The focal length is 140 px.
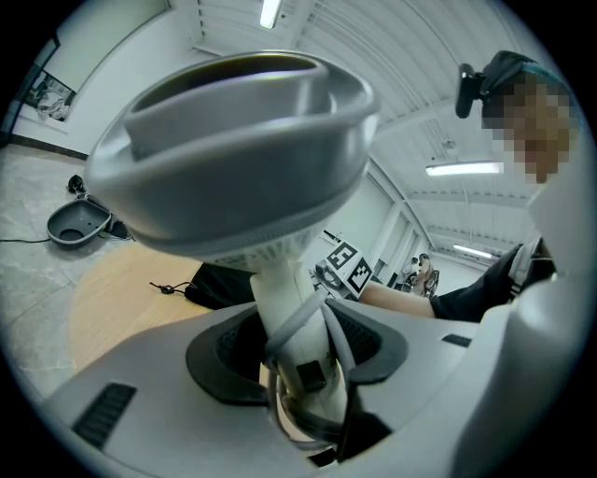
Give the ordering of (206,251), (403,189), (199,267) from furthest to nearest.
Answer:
1. (403,189)
2. (199,267)
3. (206,251)

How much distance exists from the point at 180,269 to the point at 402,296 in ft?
1.459

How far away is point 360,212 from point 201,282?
3.033 meters

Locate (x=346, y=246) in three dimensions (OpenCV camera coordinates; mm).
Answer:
(97, 21, 264)

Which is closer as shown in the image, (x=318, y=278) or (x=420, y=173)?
(x=318, y=278)

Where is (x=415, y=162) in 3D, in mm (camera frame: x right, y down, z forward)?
(2230, -1360, 1990)

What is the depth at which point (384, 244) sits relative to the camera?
307.5 centimetres

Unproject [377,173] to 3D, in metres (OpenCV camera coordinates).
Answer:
(1.735, -1.338, 2.632)

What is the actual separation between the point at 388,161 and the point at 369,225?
4.716ft

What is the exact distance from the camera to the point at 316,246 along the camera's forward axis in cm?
193.9

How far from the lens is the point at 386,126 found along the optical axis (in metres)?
1.649

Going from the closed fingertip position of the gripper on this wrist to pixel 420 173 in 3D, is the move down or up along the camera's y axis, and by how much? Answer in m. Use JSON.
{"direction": "up", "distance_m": 1.288}

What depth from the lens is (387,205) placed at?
3.071 metres

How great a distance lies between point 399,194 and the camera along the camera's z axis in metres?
2.906

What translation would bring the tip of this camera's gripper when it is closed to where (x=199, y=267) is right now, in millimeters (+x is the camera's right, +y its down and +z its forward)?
(-215, 15, 152)

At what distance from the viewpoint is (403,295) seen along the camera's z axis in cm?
24.0

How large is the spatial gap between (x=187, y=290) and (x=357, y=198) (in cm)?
300.7

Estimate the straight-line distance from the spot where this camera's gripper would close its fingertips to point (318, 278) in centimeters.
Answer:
16.3

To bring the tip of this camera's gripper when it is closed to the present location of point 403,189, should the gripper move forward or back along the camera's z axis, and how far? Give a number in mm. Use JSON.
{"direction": "forward", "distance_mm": 2691}

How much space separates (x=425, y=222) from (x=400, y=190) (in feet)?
5.600

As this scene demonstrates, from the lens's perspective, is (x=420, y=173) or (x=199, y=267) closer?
(x=199, y=267)

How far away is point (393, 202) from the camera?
10.178 ft

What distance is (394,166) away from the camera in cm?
241.8

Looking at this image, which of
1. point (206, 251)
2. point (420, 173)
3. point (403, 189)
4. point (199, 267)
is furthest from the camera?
point (403, 189)

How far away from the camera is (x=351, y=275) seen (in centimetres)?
22.1

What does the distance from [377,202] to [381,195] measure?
0.684 ft

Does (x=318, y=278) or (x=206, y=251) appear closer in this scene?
(x=206, y=251)
